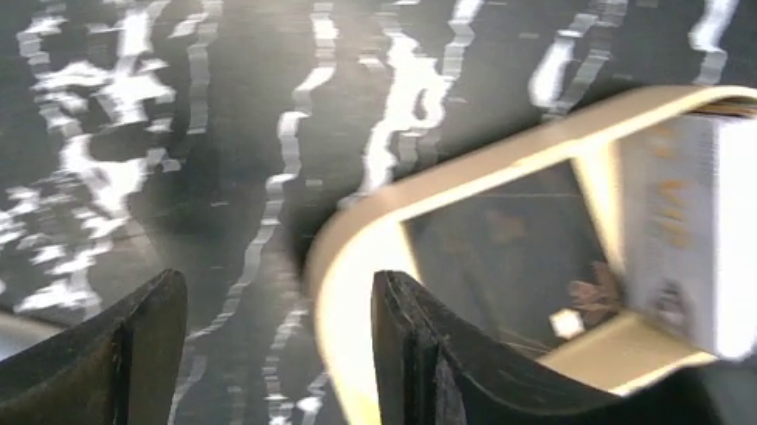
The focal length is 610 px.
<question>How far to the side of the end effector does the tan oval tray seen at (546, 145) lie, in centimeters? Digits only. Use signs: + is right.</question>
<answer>+9</answer>
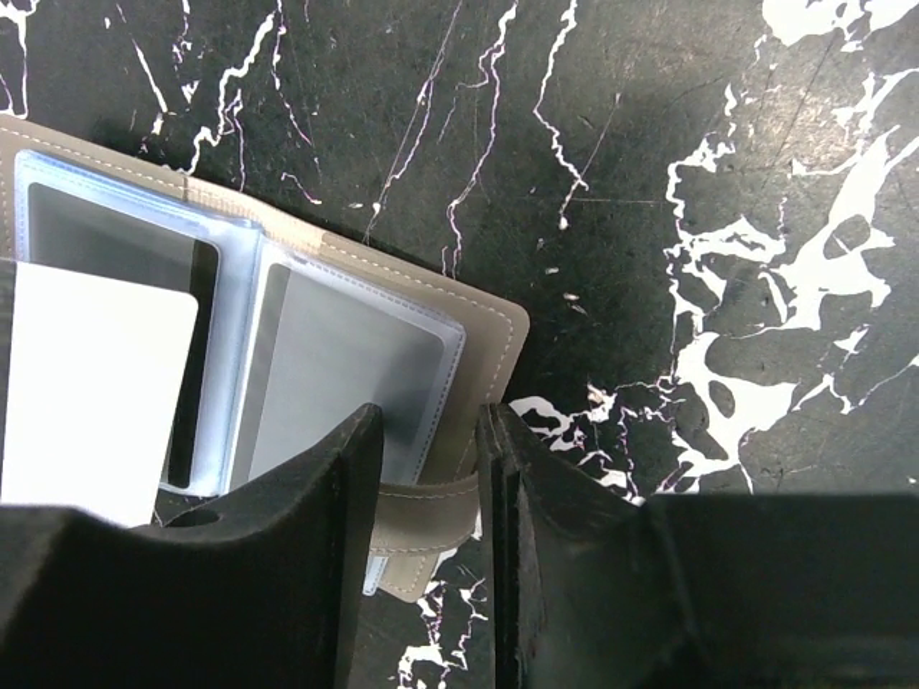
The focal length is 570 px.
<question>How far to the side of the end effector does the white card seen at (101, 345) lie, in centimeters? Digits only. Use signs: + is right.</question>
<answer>-8</answer>
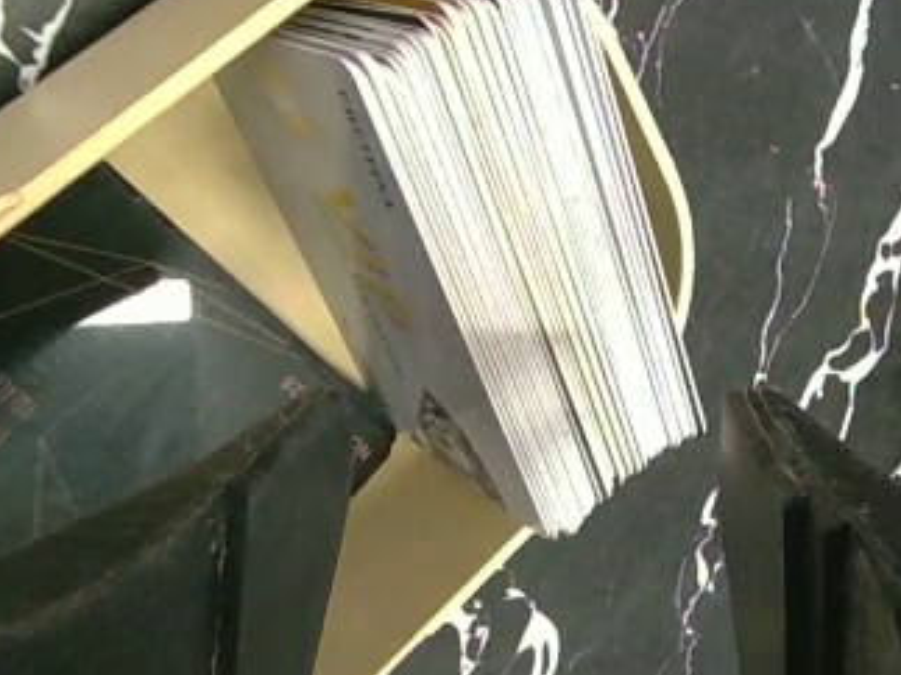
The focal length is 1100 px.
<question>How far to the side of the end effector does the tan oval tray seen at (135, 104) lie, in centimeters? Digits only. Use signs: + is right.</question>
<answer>-5</answer>
